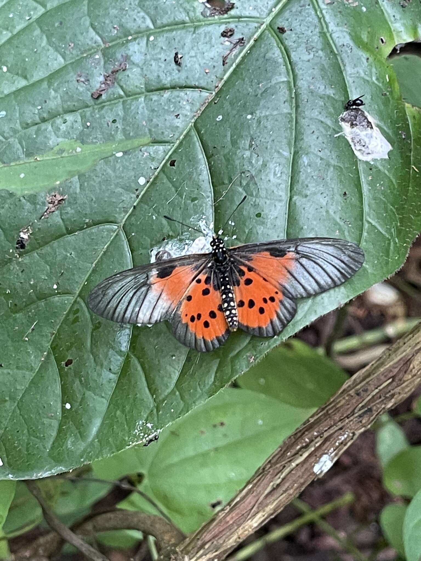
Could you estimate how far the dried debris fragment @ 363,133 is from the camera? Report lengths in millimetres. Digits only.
157
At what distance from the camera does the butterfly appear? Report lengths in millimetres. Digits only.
169
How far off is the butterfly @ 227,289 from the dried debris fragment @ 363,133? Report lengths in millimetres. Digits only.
41
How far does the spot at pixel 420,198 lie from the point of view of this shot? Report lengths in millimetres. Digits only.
160
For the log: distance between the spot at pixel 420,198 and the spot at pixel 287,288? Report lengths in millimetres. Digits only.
31
